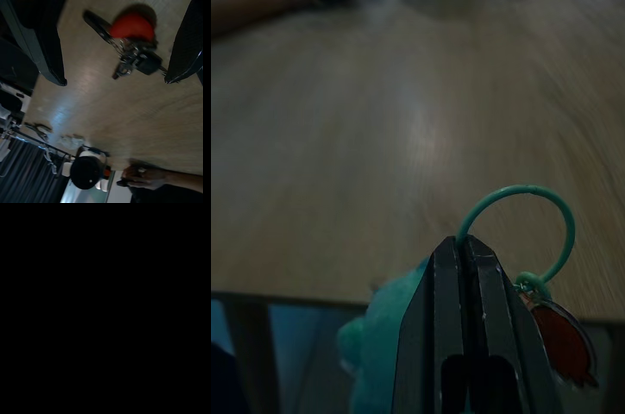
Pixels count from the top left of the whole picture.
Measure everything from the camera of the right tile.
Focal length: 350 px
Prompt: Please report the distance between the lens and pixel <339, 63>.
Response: Around 38.1 centimeters

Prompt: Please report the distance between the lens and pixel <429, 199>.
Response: Around 20.9 centimeters

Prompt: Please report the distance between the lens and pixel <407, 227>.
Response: Around 19.4 centimeters

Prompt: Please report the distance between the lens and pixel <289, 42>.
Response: Around 44.2 centimeters

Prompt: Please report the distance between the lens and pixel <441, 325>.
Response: Around 7.1 centimeters

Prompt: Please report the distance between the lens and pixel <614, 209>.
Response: Around 19.1 centimeters

